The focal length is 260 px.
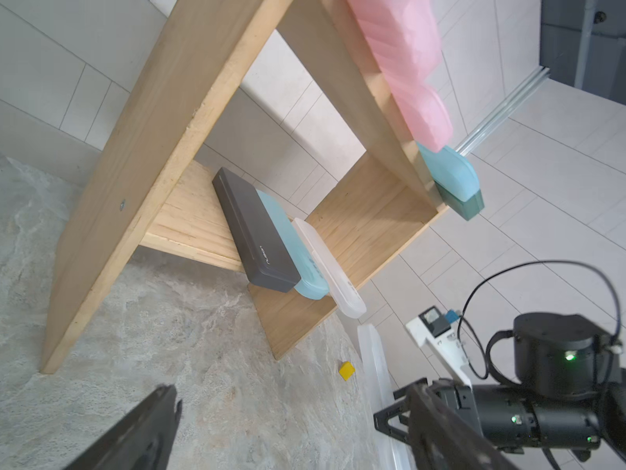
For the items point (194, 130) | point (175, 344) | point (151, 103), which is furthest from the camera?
point (175, 344)

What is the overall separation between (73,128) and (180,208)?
351 millimetres

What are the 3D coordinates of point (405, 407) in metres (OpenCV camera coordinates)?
(0.102, 0.180, 0.294)

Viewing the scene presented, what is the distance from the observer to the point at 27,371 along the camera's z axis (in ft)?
0.808

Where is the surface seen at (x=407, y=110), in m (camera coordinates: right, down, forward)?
(0.082, -0.102, 0.244)

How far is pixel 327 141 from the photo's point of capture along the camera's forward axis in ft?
2.252

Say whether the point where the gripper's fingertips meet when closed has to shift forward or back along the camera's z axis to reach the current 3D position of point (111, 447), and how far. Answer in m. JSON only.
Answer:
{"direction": "back", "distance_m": 0.033}

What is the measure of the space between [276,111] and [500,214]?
69.2cm

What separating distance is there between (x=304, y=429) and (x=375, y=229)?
365 millimetres

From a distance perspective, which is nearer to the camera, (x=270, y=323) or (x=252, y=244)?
(x=252, y=244)

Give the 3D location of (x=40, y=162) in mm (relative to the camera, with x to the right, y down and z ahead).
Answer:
(-486, -121, 439)

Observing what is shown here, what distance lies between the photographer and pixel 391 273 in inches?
36.97

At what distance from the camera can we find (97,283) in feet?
0.707

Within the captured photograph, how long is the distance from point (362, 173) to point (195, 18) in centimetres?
37.5

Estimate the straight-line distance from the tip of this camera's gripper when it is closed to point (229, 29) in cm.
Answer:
20.6

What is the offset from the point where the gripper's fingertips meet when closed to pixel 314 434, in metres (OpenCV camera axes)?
(0.009, 0.290, 0.379)

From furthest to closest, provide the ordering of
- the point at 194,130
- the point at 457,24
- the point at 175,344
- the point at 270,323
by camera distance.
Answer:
the point at 457,24 > the point at 270,323 > the point at 175,344 > the point at 194,130

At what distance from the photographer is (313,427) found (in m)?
0.483

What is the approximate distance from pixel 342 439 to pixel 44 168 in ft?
2.429

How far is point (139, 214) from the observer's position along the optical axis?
0.650ft

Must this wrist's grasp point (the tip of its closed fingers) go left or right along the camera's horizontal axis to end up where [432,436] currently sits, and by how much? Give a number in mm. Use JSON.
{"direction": "right", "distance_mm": 42}

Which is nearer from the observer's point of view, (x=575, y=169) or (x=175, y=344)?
(x=175, y=344)

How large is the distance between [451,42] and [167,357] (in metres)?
0.836

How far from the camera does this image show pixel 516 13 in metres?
0.675

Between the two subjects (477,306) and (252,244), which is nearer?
(252,244)

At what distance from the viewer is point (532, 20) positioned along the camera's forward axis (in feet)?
2.325

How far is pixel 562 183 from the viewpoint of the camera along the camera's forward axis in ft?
2.471
